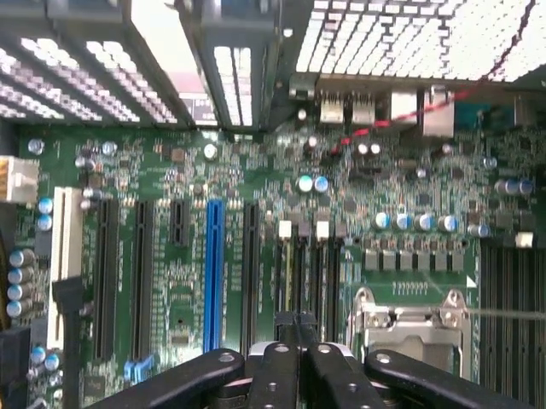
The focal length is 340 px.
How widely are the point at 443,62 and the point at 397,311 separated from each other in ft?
0.442

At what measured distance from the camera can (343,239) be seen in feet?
0.601

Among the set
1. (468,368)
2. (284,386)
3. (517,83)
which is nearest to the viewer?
(284,386)

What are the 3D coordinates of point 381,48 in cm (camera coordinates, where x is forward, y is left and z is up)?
(14.0, -4.6, 6.7)

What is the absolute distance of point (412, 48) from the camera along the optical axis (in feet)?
0.458

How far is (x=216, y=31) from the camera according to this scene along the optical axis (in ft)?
0.312

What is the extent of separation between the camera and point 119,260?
193mm

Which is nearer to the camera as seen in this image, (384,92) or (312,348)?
(312,348)

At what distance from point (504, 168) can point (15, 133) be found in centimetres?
29.3

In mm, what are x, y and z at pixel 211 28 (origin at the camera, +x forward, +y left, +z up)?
(94, 17, 51)

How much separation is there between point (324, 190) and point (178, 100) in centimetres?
9.5

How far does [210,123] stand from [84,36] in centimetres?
9.3

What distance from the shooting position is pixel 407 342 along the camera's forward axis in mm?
196

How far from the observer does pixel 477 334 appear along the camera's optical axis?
202 millimetres

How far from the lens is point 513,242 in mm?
186

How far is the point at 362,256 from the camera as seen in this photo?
0.199 m

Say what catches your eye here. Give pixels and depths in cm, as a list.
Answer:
- green motherboard [171,170]: 19.7 cm
